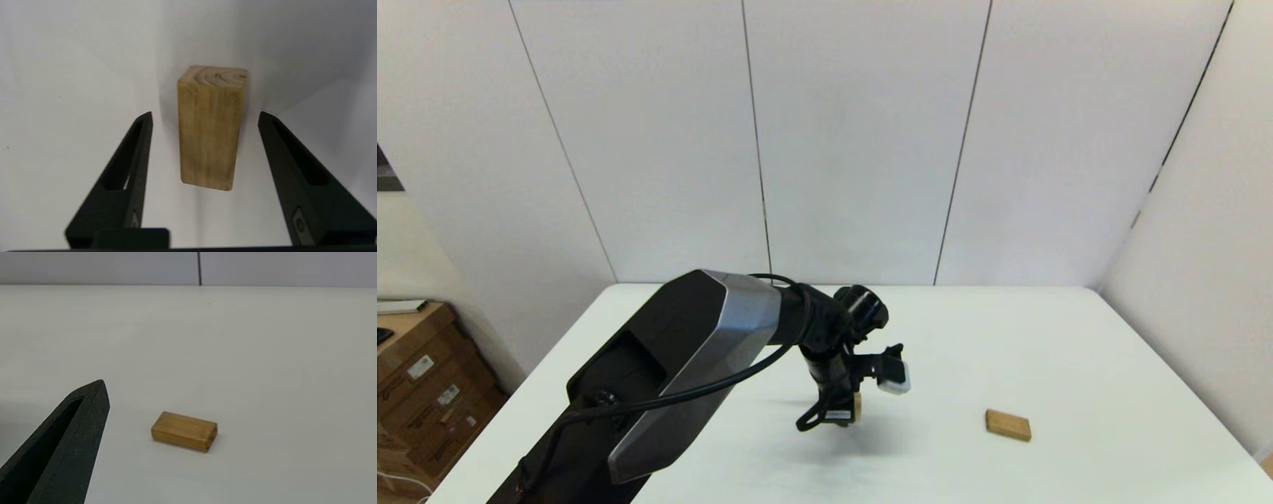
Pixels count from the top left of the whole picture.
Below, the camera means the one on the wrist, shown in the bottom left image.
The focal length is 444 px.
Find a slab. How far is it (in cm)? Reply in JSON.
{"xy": [184, 431], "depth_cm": 40.5}
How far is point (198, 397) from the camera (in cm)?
46.4
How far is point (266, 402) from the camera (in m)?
0.457
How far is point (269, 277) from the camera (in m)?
0.666
